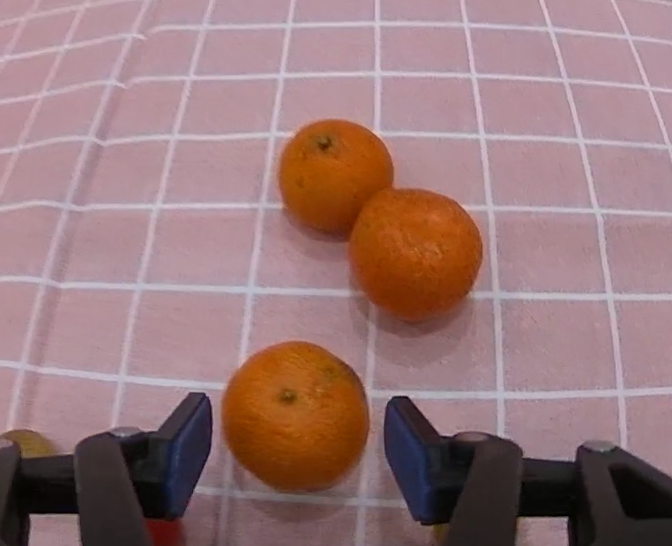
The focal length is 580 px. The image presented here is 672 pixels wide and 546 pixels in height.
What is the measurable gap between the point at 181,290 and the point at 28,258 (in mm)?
78

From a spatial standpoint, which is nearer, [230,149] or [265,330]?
[265,330]

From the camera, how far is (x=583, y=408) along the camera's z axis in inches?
7.59

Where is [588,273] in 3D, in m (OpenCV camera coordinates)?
(0.099, 0.000, 0.215)

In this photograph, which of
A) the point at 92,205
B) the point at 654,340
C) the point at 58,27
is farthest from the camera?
the point at 58,27

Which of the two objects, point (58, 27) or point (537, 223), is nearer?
point (537, 223)

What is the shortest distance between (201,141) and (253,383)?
133 mm

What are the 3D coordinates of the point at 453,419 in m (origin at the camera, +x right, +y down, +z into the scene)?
(0.041, 0.051, 0.195)

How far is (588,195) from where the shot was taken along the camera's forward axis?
0.231m

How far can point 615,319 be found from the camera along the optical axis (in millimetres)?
206

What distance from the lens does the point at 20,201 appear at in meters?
0.251

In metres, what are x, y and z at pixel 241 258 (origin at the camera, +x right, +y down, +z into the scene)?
(-0.037, -0.006, 0.229)

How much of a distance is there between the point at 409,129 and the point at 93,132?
15.2 centimetres

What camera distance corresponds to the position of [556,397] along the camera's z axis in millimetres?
195

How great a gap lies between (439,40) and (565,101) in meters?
0.071

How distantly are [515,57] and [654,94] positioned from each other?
75 millimetres

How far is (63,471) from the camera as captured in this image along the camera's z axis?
0.288ft

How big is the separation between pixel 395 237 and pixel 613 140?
0.133m

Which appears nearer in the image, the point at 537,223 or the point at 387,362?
the point at 387,362

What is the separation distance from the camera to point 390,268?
0.610 feet

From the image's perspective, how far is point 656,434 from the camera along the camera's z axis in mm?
185

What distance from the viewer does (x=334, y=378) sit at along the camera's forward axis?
0.558 ft

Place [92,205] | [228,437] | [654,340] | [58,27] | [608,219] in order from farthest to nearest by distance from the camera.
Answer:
[58,27], [92,205], [608,219], [654,340], [228,437]
